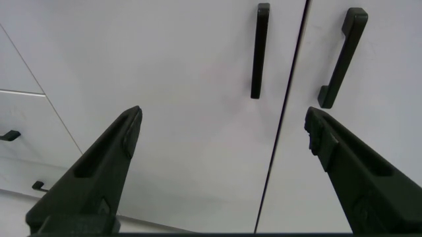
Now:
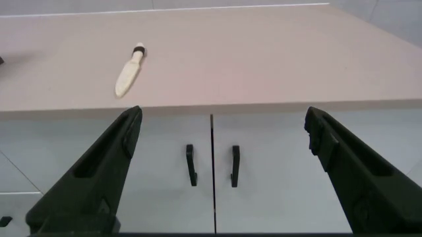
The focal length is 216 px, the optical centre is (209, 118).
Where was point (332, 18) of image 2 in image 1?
out of view
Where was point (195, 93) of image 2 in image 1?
out of view
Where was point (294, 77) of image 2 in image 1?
out of view
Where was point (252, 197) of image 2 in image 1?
hidden
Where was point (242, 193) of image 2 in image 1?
hidden
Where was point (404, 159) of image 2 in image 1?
out of view
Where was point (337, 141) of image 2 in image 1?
on the gripper
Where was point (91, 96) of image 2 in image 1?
out of view
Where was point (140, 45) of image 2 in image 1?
out of view
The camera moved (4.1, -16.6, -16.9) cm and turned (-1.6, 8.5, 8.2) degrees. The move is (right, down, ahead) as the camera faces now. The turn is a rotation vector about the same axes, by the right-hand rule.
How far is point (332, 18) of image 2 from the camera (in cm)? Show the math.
In image 1: out of view, so can't triangulate
Estimated depth: about 63.3 cm
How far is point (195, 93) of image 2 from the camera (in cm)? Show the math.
In image 1: out of view, so can't triangulate
Estimated depth: about 36.1 cm
